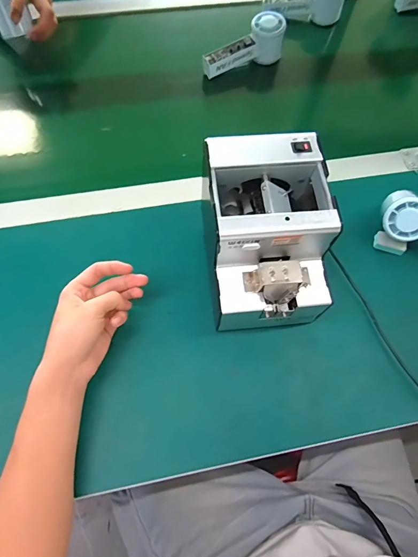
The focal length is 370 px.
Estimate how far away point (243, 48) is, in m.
0.61
